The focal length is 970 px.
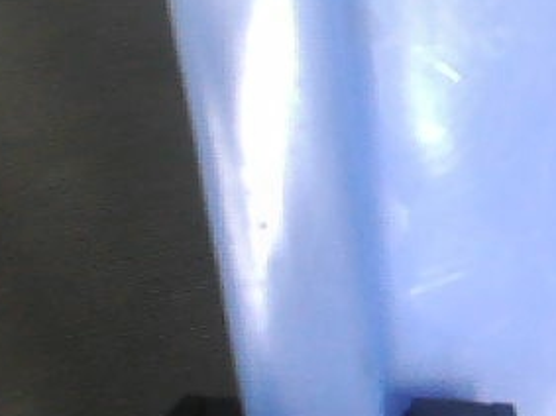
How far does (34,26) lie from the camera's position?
335mm

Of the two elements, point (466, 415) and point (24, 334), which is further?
point (24, 334)

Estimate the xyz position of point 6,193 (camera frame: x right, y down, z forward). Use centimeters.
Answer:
(-8.7, -0.4, 31.8)

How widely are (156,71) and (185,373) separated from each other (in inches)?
3.96

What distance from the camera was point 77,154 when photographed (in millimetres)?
324

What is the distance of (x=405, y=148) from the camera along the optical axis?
12.9 centimetres

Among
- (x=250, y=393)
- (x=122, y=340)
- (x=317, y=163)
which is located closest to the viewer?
(x=250, y=393)

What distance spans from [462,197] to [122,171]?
0.195 meters

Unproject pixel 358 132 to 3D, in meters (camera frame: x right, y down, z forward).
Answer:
(0.010, -0.010, 0.126)

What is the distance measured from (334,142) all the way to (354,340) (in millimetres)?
27

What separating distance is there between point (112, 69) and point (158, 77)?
0.054ft

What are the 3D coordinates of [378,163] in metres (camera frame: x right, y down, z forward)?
(0.013, -0.006, 0.128)

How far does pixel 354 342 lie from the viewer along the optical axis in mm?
108

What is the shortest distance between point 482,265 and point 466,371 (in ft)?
0.050

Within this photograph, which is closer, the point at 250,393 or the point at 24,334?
the point at 250,393

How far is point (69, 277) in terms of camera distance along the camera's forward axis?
0.315 meters

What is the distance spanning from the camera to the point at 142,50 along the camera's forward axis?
12.75 inches

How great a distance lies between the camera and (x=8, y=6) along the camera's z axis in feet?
1.103

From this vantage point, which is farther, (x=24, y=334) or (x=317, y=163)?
(x=24, y=334)

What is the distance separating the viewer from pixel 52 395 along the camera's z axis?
31.0cm

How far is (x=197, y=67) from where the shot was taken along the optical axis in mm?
115

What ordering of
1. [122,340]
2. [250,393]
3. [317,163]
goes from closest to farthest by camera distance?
1. [250,393]
2. [317,163]
3. [122,340]

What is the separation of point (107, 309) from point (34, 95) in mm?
76
